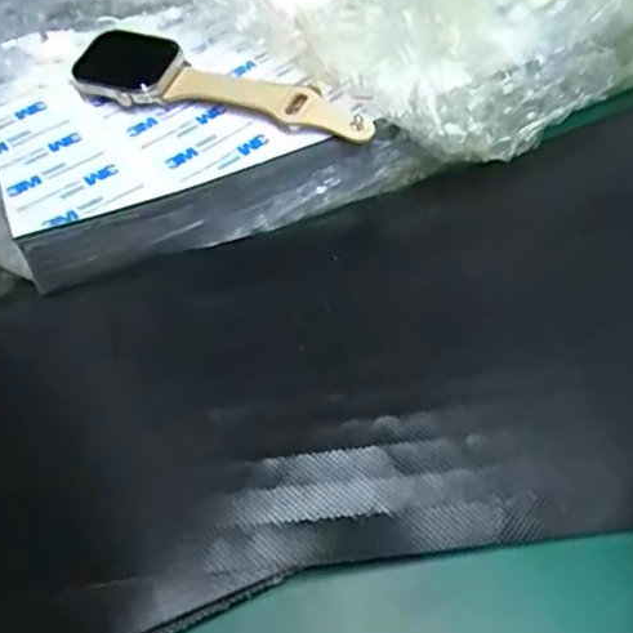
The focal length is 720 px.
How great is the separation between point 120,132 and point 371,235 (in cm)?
11.2

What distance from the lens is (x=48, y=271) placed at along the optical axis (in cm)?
27.5

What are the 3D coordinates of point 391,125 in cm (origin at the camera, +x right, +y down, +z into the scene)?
(3.0, -7.6, 28.2)

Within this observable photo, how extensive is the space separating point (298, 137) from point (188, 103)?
2.03 inches

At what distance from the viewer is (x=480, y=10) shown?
0.958ft

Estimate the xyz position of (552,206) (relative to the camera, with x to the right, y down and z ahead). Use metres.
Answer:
(0.110, -0.051, 0.327)

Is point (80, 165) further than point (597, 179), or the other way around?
point (597, 179)

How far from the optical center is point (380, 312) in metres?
0.334

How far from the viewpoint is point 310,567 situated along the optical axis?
0.221 m

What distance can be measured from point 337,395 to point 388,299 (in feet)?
0.170

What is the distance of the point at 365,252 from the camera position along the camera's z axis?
0.317 m

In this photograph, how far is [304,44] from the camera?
0.946 ft

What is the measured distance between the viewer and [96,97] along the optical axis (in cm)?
30.5

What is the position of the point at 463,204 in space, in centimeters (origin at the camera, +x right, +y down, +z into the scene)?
(6.6, -5.1, 32.1)

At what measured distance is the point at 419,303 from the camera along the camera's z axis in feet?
1.109

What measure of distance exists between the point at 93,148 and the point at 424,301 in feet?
0.520

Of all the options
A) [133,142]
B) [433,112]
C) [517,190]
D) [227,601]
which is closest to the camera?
[227,601]

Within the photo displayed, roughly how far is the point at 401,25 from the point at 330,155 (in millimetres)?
57

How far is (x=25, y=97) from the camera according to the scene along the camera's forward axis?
0.311 meters

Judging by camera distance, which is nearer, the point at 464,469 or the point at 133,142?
the point at 464,469

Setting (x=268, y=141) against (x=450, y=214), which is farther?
(x=450, y=214)

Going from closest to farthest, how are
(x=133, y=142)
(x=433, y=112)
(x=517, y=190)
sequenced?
(x=433, y=112), (x=133, y=142), (x=517, y=190)

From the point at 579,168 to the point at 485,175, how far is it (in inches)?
1.74
